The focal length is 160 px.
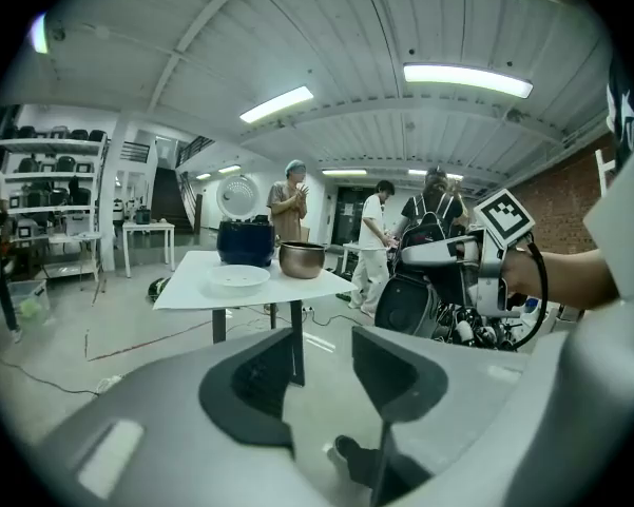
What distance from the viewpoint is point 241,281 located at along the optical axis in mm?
549

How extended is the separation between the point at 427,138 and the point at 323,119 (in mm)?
1880

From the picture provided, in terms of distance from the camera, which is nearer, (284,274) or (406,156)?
(284,274)

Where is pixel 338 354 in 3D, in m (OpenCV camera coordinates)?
(0.167, 0.821, 1.162)

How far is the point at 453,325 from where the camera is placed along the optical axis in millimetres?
1262

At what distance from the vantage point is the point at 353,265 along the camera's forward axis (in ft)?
7.894

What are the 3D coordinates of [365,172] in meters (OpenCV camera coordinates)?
(1.153, -1.939, 3.450)

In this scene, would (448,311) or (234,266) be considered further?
(448,311)

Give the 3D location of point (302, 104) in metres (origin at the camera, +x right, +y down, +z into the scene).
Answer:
(-0.242, -2.329, 1.937)

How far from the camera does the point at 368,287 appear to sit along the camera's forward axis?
1947mm

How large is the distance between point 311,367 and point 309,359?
0.241 ft

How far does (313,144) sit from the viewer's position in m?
3.255

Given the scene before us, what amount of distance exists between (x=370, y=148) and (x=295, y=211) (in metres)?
2.729

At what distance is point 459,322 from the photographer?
1.267m

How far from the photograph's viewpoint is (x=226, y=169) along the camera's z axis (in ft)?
14.783

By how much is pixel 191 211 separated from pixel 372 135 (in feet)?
19.207

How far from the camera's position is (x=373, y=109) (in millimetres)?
1607

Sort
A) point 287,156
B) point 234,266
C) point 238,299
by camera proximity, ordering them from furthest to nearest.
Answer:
point 287,156
point 234,266
point 238,299

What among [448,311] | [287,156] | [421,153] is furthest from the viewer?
[287,156]

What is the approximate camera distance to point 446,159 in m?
2.535

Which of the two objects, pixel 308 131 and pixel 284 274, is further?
pixel 308 131

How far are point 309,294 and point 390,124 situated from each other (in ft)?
9.937

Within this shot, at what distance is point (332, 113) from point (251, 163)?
3.626m
